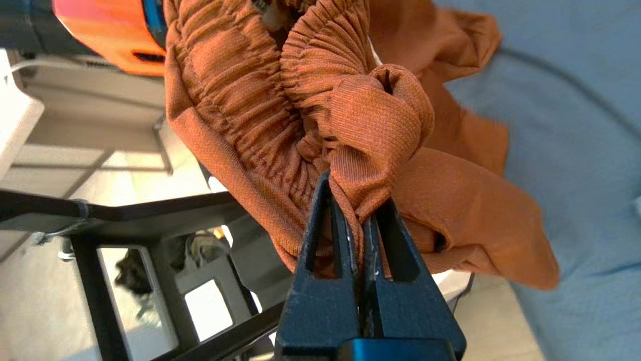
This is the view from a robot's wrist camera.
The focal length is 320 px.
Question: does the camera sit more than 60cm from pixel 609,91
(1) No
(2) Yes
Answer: 1

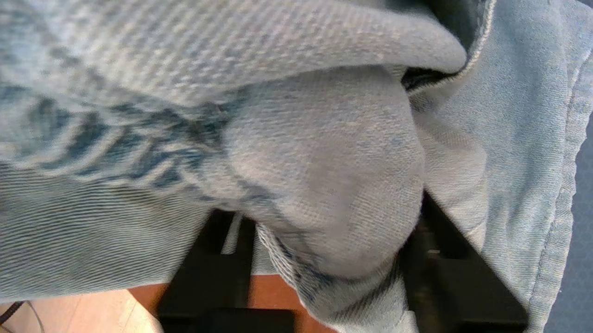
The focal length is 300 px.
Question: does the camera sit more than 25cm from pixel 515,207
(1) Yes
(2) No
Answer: 2

